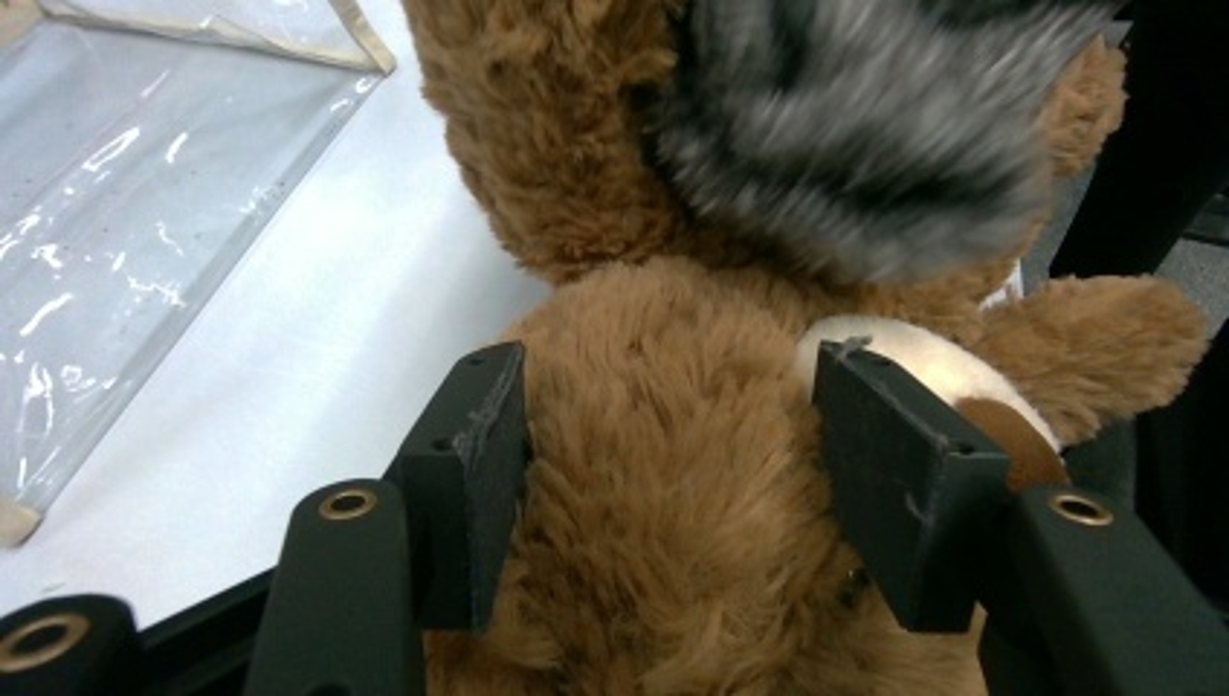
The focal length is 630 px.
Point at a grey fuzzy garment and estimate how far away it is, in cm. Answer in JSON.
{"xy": [850, 143], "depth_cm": 10.8}
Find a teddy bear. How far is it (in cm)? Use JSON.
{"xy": [766, 169], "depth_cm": 11.5}
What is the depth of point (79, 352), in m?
0.227
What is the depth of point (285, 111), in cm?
29.4
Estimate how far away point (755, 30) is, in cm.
11.0
